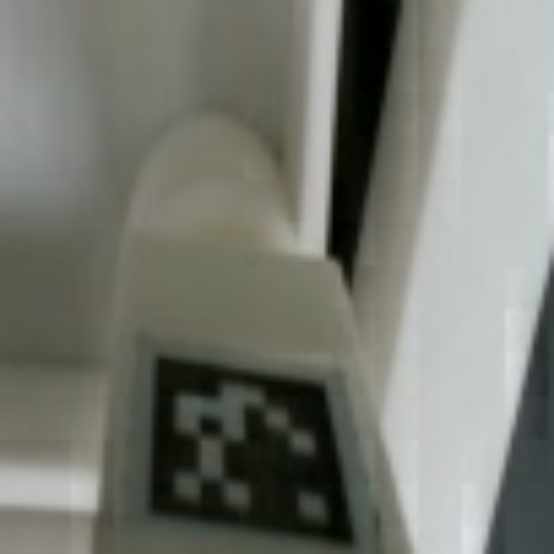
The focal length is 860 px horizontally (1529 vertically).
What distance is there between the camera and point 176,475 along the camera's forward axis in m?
0.087

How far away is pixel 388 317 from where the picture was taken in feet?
0.483

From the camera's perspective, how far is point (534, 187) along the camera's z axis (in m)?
0.138

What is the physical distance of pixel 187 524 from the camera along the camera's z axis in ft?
0.269

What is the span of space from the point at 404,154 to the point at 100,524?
0.083 meters

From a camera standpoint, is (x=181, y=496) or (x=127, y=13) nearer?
(x=181, y=496)

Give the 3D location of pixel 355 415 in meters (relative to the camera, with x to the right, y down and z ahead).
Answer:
(0.009, 0.009, 0.100)

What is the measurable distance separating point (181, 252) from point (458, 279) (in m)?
0.047

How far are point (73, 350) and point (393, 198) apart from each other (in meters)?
0.062

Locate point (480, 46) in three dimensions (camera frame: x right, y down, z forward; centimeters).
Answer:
(3.0, -1.9, 13.3)

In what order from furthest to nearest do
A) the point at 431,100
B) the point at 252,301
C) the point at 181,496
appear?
the point at 431,100 > the point at 252,301 > the point at 181,496

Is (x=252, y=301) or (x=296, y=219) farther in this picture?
(x=296, y=219)

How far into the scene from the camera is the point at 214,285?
0.113 metres

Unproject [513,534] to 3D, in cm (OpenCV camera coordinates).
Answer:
(4.8, 3.0, 18.5)

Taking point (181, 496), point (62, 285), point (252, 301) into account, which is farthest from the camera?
point (62, 285)

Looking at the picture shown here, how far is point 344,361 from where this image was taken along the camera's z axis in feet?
0.352

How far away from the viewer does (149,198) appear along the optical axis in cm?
14.4

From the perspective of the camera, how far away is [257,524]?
84 millimetres

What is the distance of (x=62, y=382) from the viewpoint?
15.9 cm

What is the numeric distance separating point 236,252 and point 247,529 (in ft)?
0.132

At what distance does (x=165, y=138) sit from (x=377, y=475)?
0.076 m

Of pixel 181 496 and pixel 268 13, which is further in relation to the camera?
pixel 268 13
